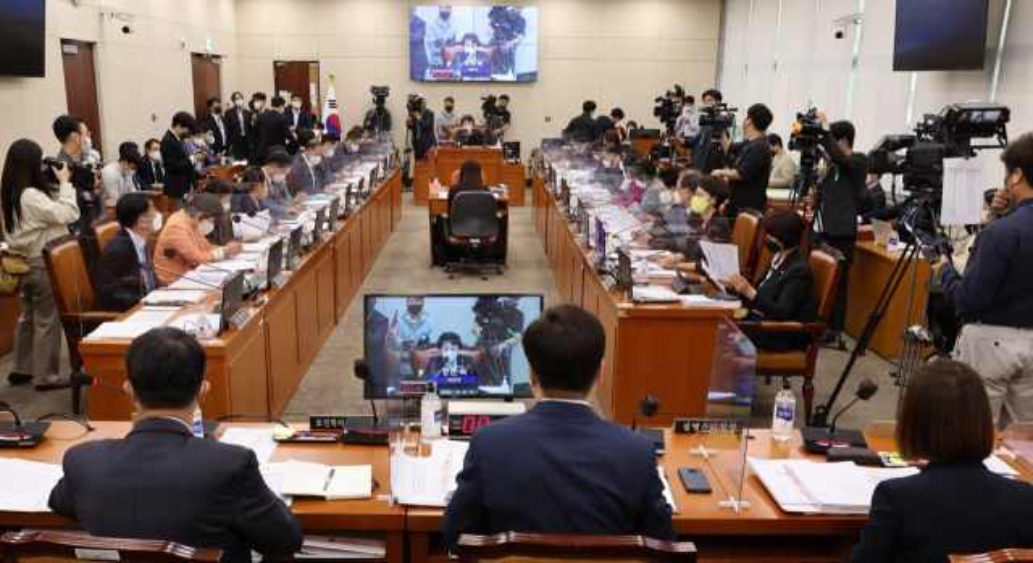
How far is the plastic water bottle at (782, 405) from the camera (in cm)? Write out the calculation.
Edges: (787, 377), (781, 440)
True size ≈ 21.0 cm
Apparent size = sqrt((787 - 781)^2 + (440 - 377)^2) = 63 px
Focal length ≈ 740 px
Distance = focal length * true size / apparent size = 740 * 21.0 / 63 = 246.7 cm
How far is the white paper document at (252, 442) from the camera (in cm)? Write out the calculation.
Edges: (227, 428), (271, 454)
True size ≈ 16.5 cm
Apparent size = sqrt((271 - 227)^2 + (454 - 428)^2) = 51 px
Distance = focal length * true size / apparent size = 740 * 16.5 / 51 = 239.4 cm
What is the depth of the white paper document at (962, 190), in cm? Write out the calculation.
Edges: (964, 157), (961, 225)
True size ≈ 28.3 cm
Apparent size = sqrt((964 - 961)^2 + (225 - 157)^2) = 68 px
Distance = focal length * true size / apparent size = 740 * 28.3 / 68 = 308.0 cm
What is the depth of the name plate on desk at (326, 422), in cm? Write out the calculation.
Edges: (309, 422), (345, 422)
True size ≈ 11.9 cm
Apparent size = 345 - 309 = 36 px
Distance = focal length * true size / apparent size = 740 * 11.9 / 36 = 244.6 cm
